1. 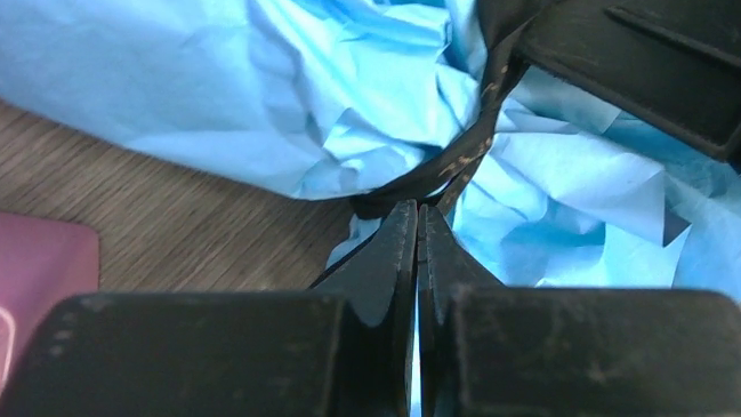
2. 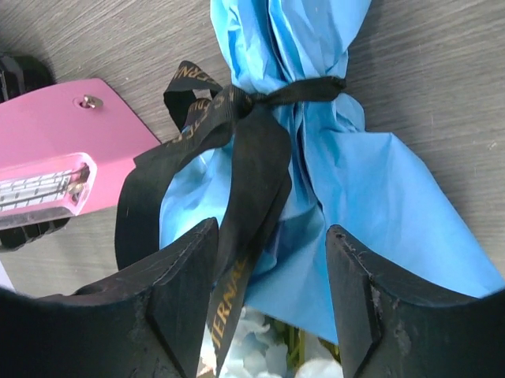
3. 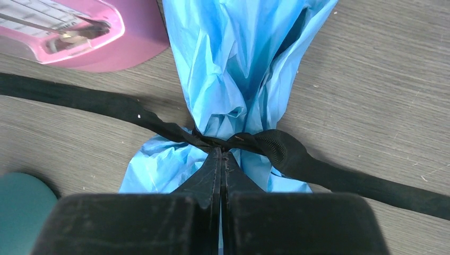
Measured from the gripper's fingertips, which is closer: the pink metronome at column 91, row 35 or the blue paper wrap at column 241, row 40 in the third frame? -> blue paper wrap
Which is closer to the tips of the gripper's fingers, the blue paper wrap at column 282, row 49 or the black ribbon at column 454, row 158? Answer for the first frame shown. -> black ribbon
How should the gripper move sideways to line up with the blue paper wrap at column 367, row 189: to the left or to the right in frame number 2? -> right
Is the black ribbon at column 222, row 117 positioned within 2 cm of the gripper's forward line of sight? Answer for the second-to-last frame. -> No.
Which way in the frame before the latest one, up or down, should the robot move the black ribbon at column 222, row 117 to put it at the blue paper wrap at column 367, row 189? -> down
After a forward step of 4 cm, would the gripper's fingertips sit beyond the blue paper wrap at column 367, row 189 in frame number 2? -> Yes.
